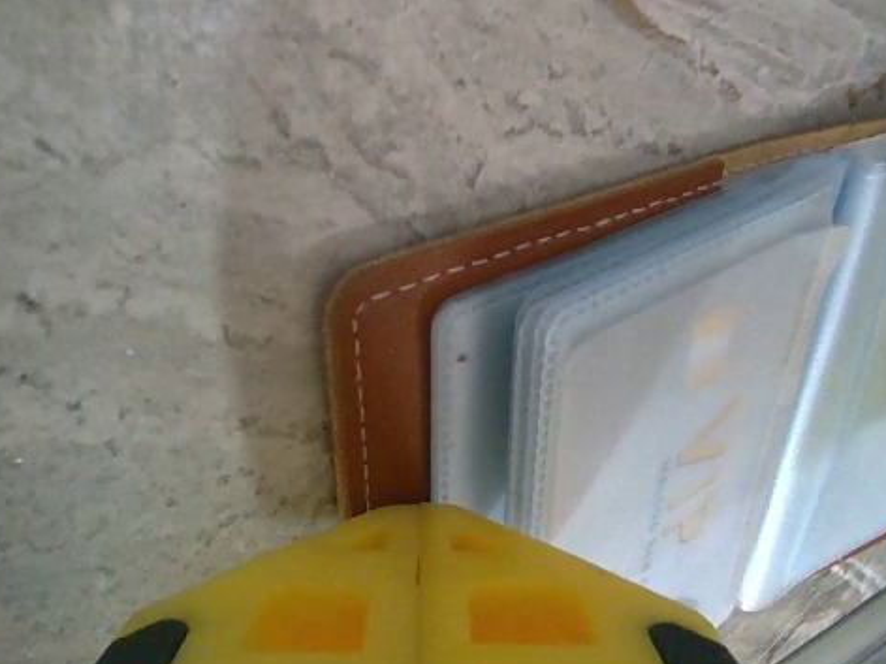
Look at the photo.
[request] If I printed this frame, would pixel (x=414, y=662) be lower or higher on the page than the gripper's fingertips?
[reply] lower
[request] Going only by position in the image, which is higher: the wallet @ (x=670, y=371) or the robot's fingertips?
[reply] the wallet @ (x=670, y=371)
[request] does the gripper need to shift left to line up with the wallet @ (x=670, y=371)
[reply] no
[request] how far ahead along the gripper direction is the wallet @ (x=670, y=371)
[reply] 1.2 cm
